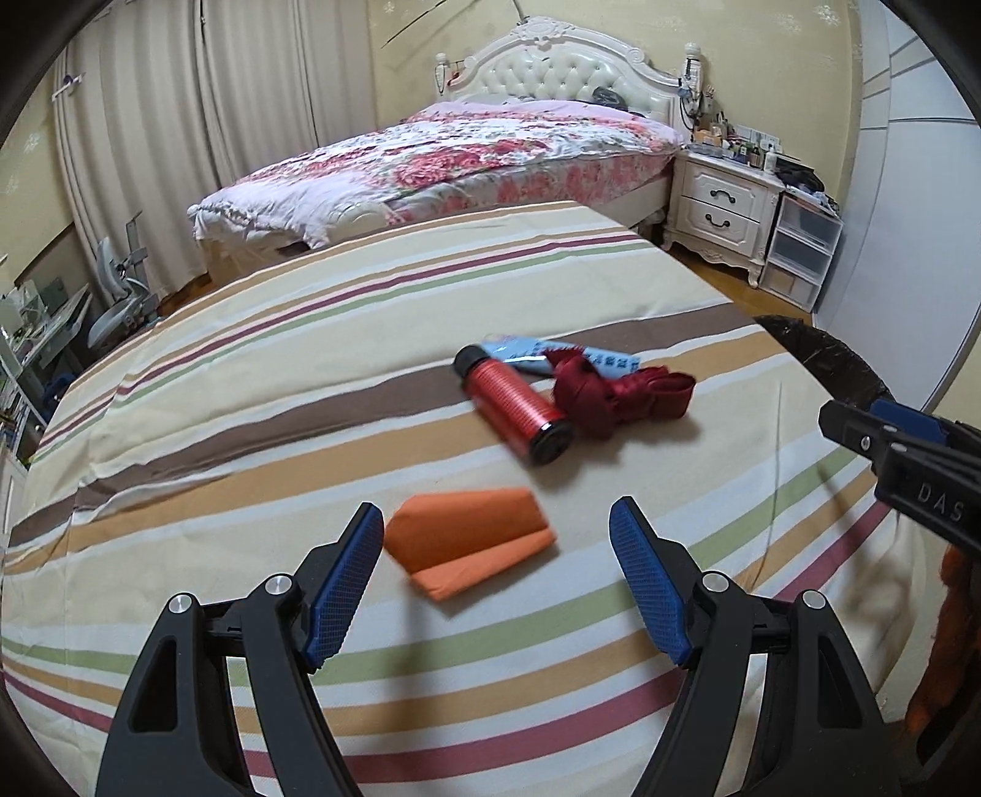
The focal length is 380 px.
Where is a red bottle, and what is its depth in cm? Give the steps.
Position in the image: (514, 405)
Edges: (491, 423), (528, 384)
Size in pixels = sqrt((528 - 491)^2 + (423 - 384)^2) = 54 px
True size: about 2.4 cm
Depth = focal length * true size / size in pixels = 380 * 2.4 / 54 = 16.9 cm
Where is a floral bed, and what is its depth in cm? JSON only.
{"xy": [491, 148], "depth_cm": 70.1}
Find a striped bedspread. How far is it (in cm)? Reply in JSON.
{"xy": [258, 381], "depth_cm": 21.4}
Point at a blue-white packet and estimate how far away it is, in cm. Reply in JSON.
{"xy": [522, 351], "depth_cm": 20.3}
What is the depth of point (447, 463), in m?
0.165
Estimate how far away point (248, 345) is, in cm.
24.4
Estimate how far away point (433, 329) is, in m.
0.232
